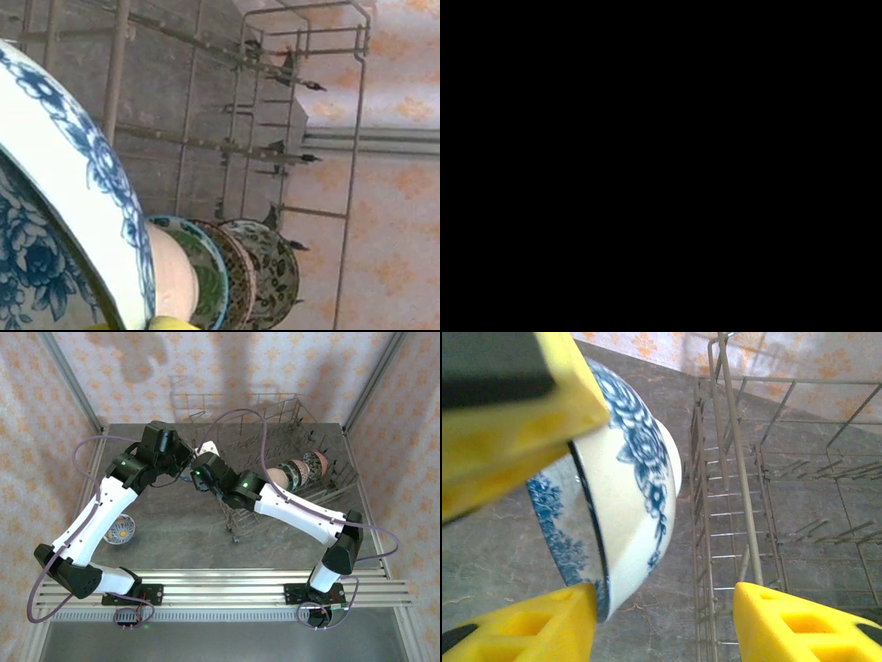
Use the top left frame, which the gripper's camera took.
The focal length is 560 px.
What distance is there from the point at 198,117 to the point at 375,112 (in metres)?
0.326

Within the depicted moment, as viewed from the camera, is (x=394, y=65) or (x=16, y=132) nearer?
(x=16, y=132)

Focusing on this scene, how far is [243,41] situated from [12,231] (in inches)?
24.59

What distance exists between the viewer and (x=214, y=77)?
0.685 meters

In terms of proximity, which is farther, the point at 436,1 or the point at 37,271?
the point at 436,1

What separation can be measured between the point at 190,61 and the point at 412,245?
0.419 meters

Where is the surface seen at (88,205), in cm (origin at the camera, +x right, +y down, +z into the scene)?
(-2.0, 0.6, 8.1)

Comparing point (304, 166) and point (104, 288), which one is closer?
point (104, 288)

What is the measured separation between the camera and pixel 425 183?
856 mm

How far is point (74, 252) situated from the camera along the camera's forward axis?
0.252 ft

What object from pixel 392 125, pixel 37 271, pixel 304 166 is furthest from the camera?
pixel 304 166

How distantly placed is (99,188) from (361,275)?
31.23 inches

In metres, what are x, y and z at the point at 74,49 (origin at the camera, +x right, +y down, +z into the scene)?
(-0.132, -0.105, 0.488)

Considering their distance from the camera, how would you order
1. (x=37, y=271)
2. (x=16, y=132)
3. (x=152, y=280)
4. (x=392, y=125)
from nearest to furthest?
(x=16, y=132) < (x=152, y=280) < (x=37, y=271) < (x=392, y=125)

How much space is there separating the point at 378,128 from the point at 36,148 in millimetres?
861

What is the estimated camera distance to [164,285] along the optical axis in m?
0.415

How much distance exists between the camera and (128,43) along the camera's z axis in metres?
0.548

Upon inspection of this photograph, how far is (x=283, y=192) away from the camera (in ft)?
2.847

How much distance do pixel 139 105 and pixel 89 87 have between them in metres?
0.074

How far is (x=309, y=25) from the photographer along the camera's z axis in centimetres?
71.9

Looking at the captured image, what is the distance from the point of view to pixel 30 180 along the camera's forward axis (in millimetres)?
73

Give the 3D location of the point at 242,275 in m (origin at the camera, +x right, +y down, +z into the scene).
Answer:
(0.018, 0.096, 0.499)

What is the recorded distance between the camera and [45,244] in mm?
134
